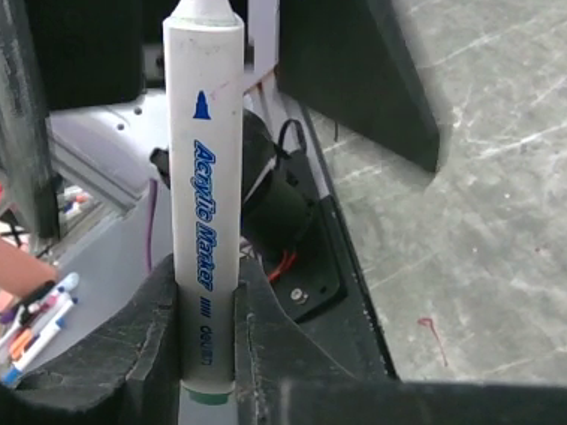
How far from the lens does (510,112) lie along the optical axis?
45.7 centimetres

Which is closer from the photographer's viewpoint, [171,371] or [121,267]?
[171,371]

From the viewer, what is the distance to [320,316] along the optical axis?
0.467 meters

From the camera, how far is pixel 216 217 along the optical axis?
0.110 meters

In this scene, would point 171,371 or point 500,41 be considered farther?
point 500,41

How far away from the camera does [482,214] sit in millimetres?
423

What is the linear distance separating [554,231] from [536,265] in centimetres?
2.5

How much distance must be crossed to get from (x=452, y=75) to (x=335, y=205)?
0.153m

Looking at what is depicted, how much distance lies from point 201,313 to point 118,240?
27.67 inches

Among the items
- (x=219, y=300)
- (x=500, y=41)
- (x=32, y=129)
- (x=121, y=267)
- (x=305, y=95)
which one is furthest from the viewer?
(x=121, y=267)

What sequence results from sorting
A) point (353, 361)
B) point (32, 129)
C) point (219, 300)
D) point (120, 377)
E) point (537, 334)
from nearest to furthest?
point (120, 377), point (32, 129), point (219, 300), point (537, 334), point (353, 361)

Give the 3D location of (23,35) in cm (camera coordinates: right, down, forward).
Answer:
(-4.8, -3.2, 10.2)

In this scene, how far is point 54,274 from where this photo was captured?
2.805ft

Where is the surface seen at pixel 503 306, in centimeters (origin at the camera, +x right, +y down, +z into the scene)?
(13.4, 5.7, 37.4)

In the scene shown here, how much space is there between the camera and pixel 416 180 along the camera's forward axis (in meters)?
0.483

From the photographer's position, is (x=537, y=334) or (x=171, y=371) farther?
(x=537, y=334)

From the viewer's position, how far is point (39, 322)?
772 mm

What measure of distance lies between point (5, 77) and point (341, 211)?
17.25 inches

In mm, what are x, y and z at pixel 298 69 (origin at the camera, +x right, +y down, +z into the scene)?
(4, -40, 166)

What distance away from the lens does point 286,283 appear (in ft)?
1.657

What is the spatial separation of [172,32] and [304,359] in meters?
0.053

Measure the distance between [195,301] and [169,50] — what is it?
0.051 m

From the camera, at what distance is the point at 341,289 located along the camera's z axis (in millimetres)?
463
